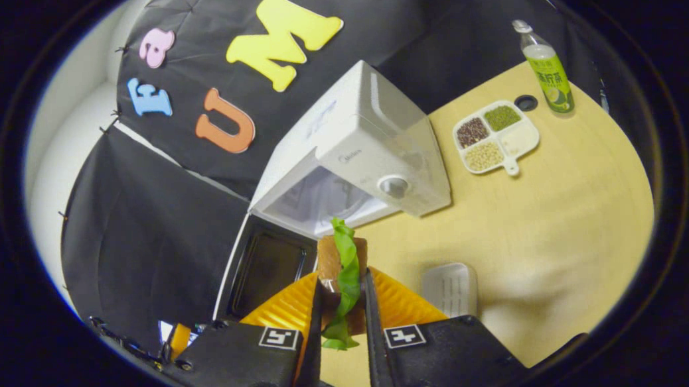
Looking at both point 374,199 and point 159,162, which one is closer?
point 374,199

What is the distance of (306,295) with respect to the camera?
0.106 metres

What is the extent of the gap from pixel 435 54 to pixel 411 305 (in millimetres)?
644

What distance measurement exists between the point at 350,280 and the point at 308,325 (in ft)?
0.148

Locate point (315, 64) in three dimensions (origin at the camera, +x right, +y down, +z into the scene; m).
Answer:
(-0.084, -0.446, 0.533)

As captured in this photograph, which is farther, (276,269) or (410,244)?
(276,269)

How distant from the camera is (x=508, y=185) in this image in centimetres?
27.7

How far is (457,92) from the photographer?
518mm

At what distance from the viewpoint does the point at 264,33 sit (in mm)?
441

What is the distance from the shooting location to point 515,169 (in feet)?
0.861

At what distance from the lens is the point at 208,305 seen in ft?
2.918

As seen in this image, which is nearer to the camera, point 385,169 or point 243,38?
point 385,169

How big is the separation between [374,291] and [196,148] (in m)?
1.062

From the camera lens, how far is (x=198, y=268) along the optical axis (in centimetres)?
98.5

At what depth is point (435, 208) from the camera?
35.2 centimetres

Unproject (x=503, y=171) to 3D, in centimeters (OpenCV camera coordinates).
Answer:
(27.8, -4.0, 29.3)

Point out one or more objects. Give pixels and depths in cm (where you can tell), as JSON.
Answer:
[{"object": "white divided tray", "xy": [496, 136], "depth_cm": 31.7}, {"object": "upright clear bottle", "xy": [545, 70]}, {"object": "sandwich", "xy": [343, 262], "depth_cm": 12.6}]

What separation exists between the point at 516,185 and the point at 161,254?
5.141ft
